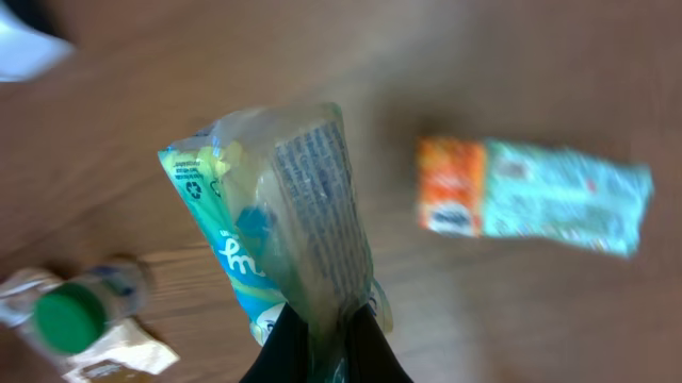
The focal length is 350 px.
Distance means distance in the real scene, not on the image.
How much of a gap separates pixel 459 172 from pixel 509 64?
3.71 inches

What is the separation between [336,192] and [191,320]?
387mm

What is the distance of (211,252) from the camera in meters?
0.366

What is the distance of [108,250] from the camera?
15.42 inches

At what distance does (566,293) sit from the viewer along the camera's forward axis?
1.008 feet

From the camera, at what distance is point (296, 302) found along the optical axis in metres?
0.074

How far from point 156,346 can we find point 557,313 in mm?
430

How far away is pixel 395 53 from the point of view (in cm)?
28.2

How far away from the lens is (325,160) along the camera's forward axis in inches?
3.13

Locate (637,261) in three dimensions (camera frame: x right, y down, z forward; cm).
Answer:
(25.3, 6.0, 28.9)

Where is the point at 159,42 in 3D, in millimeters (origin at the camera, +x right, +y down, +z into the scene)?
(-165, -137, 317)

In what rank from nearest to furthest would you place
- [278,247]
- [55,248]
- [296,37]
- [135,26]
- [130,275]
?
[278,247], [296,37], [135,26], [130,275], [55,248]

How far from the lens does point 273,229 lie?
2.69 inches

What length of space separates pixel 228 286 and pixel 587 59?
386 millimetres

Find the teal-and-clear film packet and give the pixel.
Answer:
(304, 202)

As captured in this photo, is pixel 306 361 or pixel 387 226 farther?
pixel 387 226

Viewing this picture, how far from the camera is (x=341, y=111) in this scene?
303 mm
